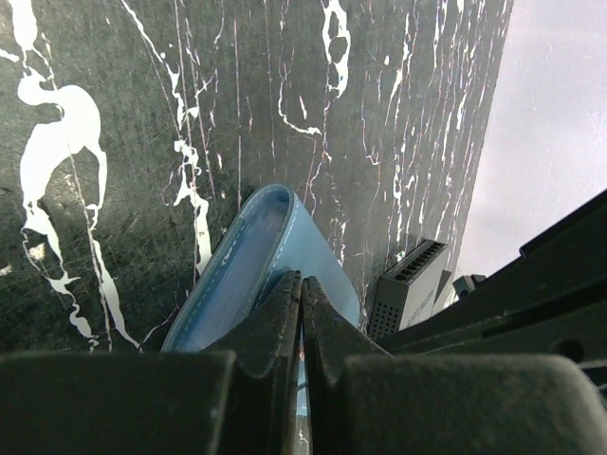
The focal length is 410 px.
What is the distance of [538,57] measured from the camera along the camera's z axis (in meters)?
0.606

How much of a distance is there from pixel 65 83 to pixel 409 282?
29.5 cm

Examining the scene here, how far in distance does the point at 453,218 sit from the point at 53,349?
1.959 feet

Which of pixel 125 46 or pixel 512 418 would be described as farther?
pixel 125 46

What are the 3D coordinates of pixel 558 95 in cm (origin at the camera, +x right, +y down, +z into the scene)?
(38.5, -20.0, 61.4)

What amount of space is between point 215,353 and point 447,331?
0.131m

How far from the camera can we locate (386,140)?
265 mm

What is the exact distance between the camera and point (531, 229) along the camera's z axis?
0.724 meters

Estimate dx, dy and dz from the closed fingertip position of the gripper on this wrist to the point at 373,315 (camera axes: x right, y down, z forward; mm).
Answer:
(60, 55, 195)

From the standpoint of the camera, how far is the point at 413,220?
0.392 meters

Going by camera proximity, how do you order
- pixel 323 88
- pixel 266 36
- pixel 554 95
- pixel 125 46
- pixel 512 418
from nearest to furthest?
pixel 512 418
pixel 125 46
pixel 266 36
pixel 323 88
pixel 554 95

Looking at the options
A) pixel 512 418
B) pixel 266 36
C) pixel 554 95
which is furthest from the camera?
pixel 554 95

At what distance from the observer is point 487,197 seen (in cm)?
74.1

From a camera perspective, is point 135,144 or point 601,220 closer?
point 135,144

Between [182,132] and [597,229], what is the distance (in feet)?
0.462

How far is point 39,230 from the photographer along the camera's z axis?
0.088 meters

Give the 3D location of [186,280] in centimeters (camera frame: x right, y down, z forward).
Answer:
(-3.8, 1.7, 13.4)

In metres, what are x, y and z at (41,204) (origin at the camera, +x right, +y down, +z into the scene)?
(-0.056, -0.005, 0.087)

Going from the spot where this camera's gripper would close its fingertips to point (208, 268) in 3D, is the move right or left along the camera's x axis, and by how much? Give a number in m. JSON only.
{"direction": "left", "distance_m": 0.031}

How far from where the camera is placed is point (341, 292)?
7.71 inches

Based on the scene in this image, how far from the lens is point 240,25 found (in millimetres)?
124

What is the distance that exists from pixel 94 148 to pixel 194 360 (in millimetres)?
78

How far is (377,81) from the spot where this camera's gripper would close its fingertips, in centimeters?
13.5

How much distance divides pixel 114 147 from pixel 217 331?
6.5cm

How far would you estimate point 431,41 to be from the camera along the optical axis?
0.960 feet

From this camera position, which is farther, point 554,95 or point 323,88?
point 554,95

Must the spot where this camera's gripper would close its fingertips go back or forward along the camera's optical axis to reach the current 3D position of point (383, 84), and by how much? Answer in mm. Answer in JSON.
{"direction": "forward", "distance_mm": 88}
